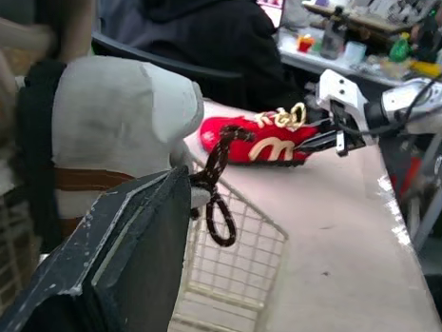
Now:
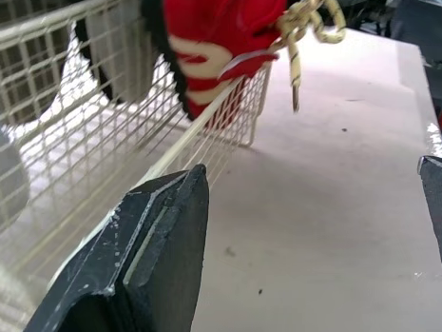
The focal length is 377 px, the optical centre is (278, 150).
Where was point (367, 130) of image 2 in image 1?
[350, 274]
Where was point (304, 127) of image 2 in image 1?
[287, 281]
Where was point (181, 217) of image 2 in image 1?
on the gripper
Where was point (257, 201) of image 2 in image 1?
out of view
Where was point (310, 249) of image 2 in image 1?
out of view
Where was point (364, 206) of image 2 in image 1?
out of view
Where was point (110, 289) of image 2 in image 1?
on the gripper
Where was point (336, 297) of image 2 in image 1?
out of view
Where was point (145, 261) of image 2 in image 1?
on the gripper
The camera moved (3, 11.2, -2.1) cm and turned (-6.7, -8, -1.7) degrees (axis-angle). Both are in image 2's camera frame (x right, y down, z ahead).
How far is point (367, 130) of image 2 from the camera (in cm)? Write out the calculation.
In image 1: (350, 274)
Lens distortion: small
Corrected for the turn = (350, 274) rotated by (6.7, 8, 1.7) degrees = (400, 233)
Shift in y = 233 - 130 = 103 px
Pixels from centre = 233 - 150 = 83 px
Depth = (focal length × move down - pixels from centre × move ahead) / shift = (377 × 11.2 - 83 × (-2.1)) / 103 = (4222.4 - (-174.3)) / 103 = 4396.7 / 103 = 42.7 cm
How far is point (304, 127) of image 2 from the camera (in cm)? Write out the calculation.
In image 1: (287, 281)
Lens distortion: small
Corrected for the turn = (287, 281) rotated by (6.7, 8, 1.7) degrees = (336, 236)
Shift in y = 236 - 127 = 109 px
Pixels from centre = 236 - 150 = 86 px
Depth = (focal length × move down - pixels from centre × move ahead) / shift = (377 × 11.2 - 86 × (-2.1)) / 109 = (4222.4 - (-180.6)) / 109 = 4403 / 109 = 40.4 cm
